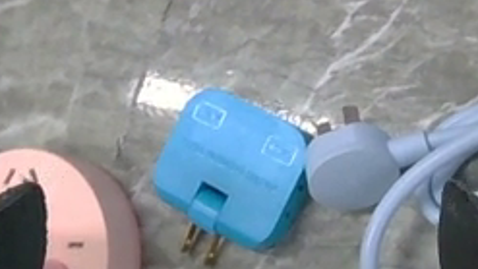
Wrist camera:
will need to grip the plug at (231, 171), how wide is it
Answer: about 6.7 cm
